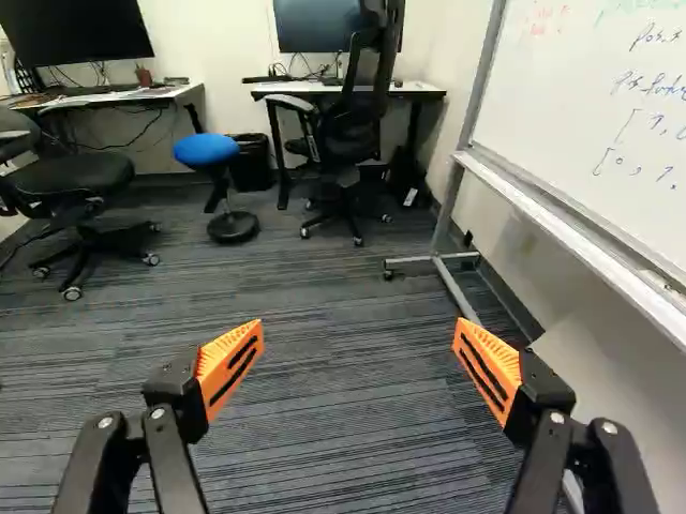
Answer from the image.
Need the camera-distance difference: the black bin at pixel (254, 163) minus the point at (516, 414). Measure in mm. 1960 millimeters
How far away from the viewer does the round blue stool at pixel (206, 150) sit, in mm? 1263 millimeters
Ranking the point at (341, 259) and the point at (187, 459) by distance from the camera, which comes out farther? the point at (341, 259)
